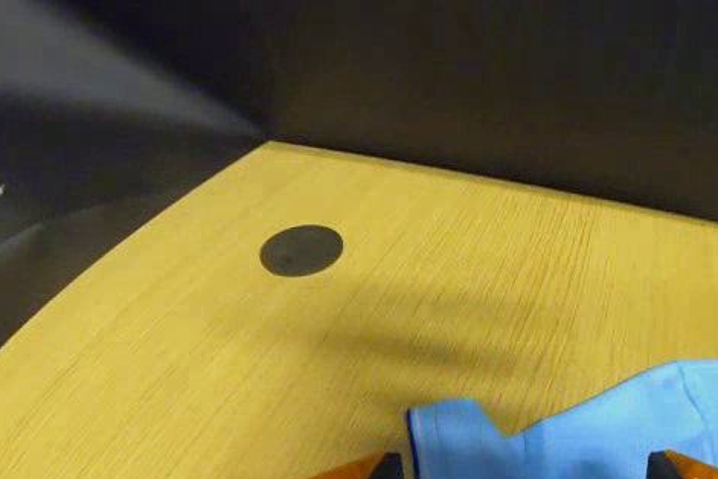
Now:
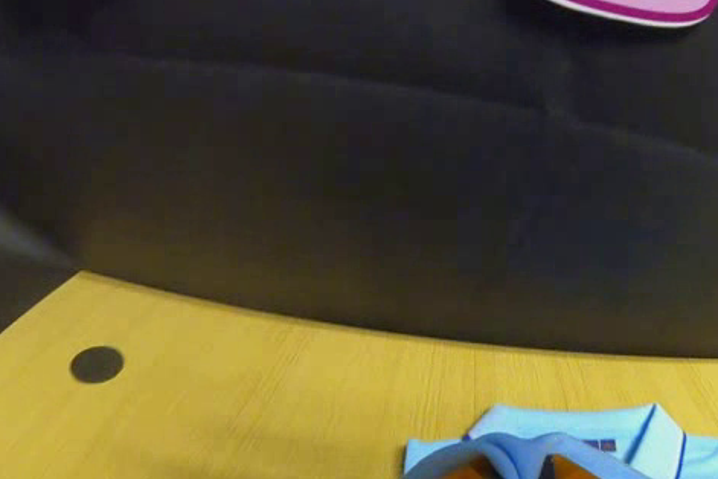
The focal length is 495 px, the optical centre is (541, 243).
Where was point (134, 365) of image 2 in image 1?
[358, 250]
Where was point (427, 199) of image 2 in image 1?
out of view
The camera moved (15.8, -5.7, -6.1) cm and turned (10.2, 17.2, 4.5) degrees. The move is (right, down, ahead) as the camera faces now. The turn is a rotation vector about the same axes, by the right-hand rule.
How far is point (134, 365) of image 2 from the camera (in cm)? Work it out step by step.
In image 1: (358, 250)
Lens distortion: too large to triangulate
Estimated depth ~ 28.3 cm
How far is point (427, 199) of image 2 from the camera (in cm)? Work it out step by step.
In image 1: out of view, so can't triangulate
Estimated depth ~ 31.3 cm
